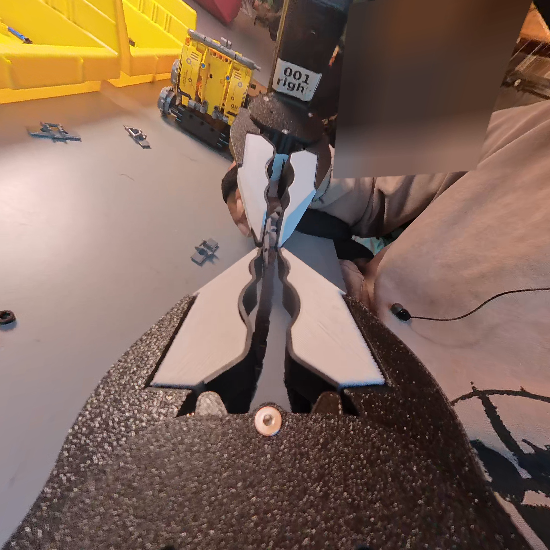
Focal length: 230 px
Query: What distance is the spot at pixel (123, 20) from the camera at? (Unit: metres) Digits only.
Result: 0.269
Query: Say whether the spot at pixel (235, 300) sits closer to the lens than the spot at pixel (160, 45) does. Answer yes or no.
Result: yes
Query: Determine whether the spot at pixel (188, 179) is positioned farther from the camera than the spot at pixel (359, 337). Answer yes or no.
Result: yes
Query: Give me the depth of the spot at pixel (50, 128). (Unit: metres) Digits only.
Result: 0.223
Query: distance from camera to the spot at pixel (496, 493)? (Unit: metres) Digits only.
Result: 0.165
Query: Please compute the straight-line distance between the spot at pixel (160, 45) and the spot at pixel (496, 493). (Unit: metres) Digits only.
Result: 0.739
